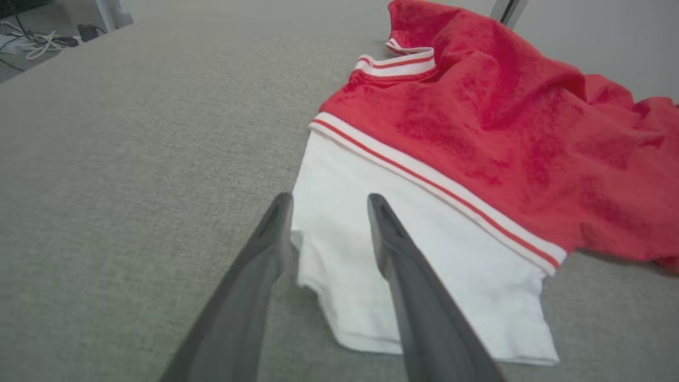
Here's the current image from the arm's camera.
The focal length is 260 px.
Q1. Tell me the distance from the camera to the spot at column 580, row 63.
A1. About 63.7 cm.

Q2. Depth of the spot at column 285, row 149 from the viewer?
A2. About 17.5 cm.

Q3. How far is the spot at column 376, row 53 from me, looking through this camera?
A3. About 31.0 cm.

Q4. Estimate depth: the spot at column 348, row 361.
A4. About 10.4 cm.

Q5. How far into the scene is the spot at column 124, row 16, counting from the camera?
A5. About 76.4 cm.

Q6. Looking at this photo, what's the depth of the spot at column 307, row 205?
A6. About 14.9 cm.

